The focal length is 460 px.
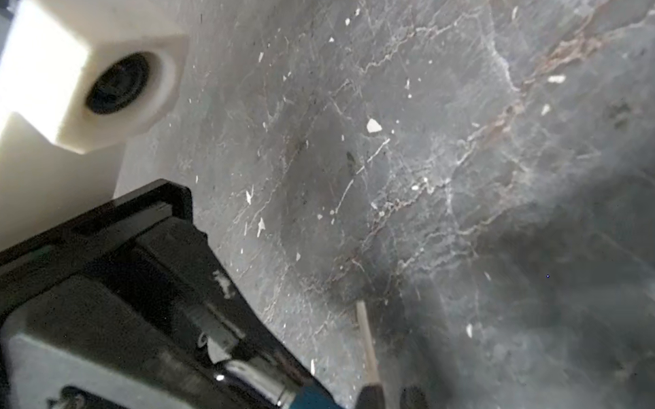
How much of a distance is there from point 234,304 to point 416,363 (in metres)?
0.059

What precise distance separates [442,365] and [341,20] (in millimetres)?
129

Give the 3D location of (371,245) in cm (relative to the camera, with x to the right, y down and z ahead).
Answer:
(1.7, 1.3, 16.7)

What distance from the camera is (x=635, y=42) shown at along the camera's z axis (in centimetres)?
8.3

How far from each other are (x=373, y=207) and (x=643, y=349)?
0.314ft

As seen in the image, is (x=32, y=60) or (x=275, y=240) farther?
(x=275, y=240)

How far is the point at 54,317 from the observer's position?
13.0 centimetres

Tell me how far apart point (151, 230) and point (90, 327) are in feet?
0.121

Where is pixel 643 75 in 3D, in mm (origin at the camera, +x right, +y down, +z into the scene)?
(64, -24, 83)

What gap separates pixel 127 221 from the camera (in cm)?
16.5

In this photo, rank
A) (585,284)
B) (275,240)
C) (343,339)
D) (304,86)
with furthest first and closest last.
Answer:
(275,240), (304,86), (343,339), (585,284)

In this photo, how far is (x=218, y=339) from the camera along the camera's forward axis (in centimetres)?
14.5

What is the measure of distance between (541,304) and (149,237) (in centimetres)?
11.9

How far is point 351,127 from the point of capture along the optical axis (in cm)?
17.9

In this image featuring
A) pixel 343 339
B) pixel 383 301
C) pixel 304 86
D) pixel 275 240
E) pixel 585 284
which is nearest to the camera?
pixel 585 284

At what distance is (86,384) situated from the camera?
0.130 meters

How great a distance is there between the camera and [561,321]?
0.333 ft

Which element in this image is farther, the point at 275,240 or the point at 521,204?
the point at 275,240

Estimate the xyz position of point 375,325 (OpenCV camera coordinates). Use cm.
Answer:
(1.8, 3.9, 16.5)

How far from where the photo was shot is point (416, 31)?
144 mm

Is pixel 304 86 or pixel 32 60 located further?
pixel 304 86

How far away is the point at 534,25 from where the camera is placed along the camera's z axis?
0.105m
